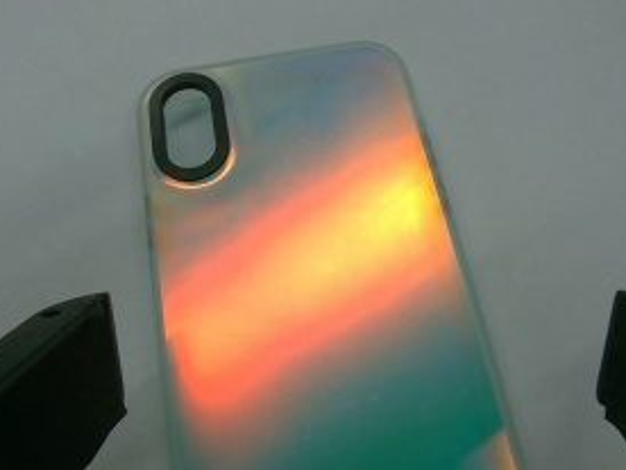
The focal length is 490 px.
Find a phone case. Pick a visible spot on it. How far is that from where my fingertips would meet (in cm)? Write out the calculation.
Where the fingertips would meet: pixel (361, 305), depth ≈ 11.4 cm
Phone case: pixel (327, 319), depth ≈ 12.5 cm
Ahead = object depth - fingertip depth = 12.5 - 11.4 = 1.1 cm
Right of the fingertips ≈ -0.8 cm
Down from the fingertips ≈ 0.4 cm
Total distance = √(ahead² + right² + down²) = √(1.1² + (-0.8)² + 0.4²) = 1.4 cm
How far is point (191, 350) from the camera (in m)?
0.12
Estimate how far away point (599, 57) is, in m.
0.16
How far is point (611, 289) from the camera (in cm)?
13.1
